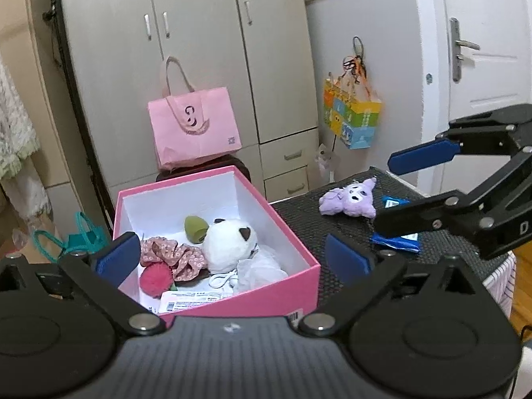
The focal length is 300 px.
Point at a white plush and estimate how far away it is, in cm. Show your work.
Pixel: (229, 247)
Edges: (202, 252), (256, 233)
Apparent size = sqrt((256 - 202)**2 + (252 - 233)**2) = 57 px
Physical size ~ 8.0 cm
Depth = focal length * physical size / apparent size = 300 * 8.0 / 57 = 42.1 cm
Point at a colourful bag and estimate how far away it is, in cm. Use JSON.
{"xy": [351, 115], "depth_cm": 101.4}
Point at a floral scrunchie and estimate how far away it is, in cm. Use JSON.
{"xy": [170, 257], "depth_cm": 37.2}
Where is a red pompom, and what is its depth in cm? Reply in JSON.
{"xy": [155, 278], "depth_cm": 36.7}
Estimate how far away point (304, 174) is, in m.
1.52
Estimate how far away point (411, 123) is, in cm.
86.2
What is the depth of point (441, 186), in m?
0.93
